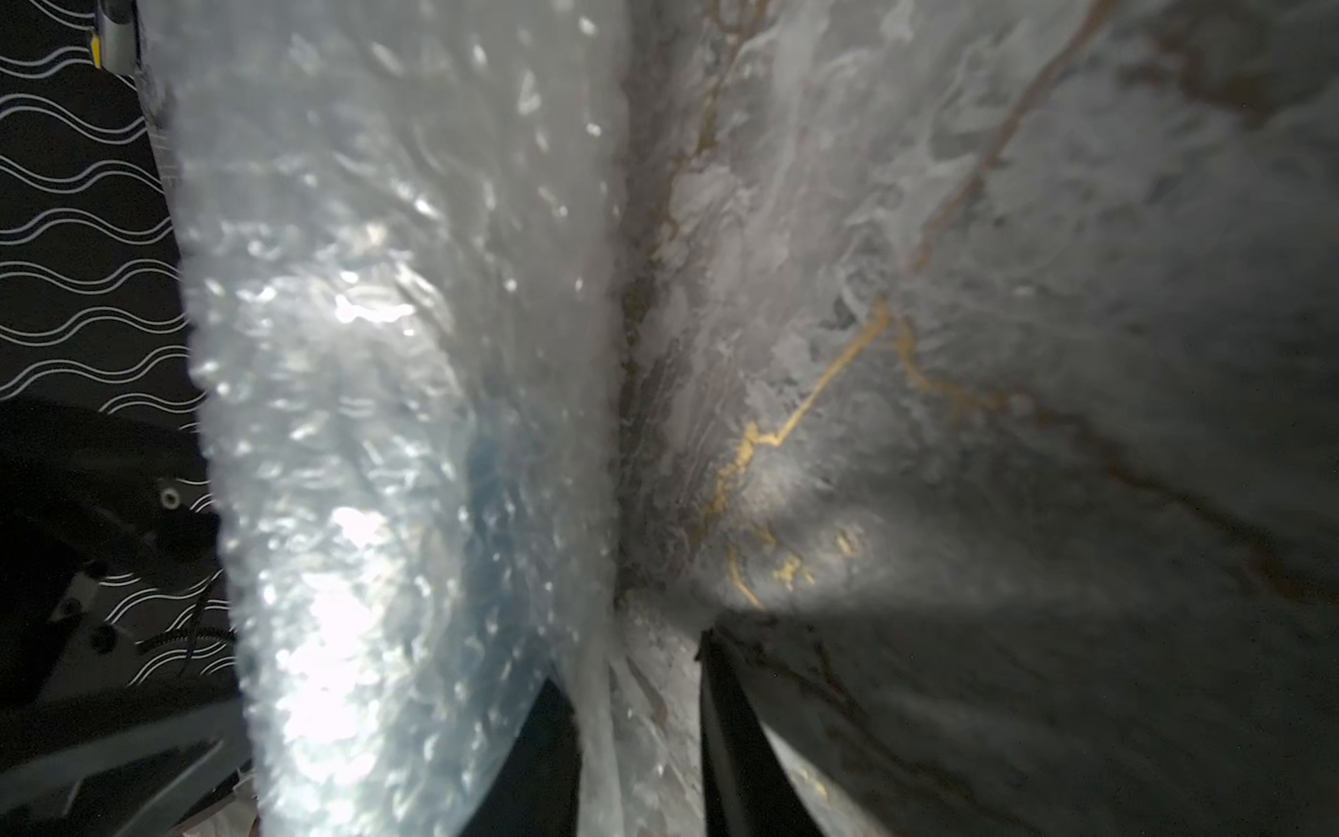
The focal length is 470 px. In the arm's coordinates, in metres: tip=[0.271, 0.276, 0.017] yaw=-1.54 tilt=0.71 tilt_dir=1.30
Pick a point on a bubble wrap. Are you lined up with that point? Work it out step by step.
Bubble wrap: pixel (397, 141)
Spot straight below the gripper: (680, 651)
Error right in the picture ≈ -0.014 m
Error up in the picture ≈ 0.087 m
Picture right, in the arm's axes = (cos(yaw), sin(yaw)) = (cos(-1.54), sin(-1.54)) = (0.031, -1.000)
Picture up, in the arm's axes = (-sin(yaw), cos(yaw)) = (1.000, 0.031)
Move = error right * picture right + error up * picture up = -0.014 * (0.031, -1.000) + 0.087 * (1.000, 0.031) = (0.087, 0.017) m
Goal = tip + move = (0.271, 0.276) + (0.087, 0.017) = (0.358, 0.293) m
Length of the move = sqrt(0.087^2 + 0.017^2) = 0.089 m
Lined up (within 0.02 m)? 0.089 >= 0.02, so no
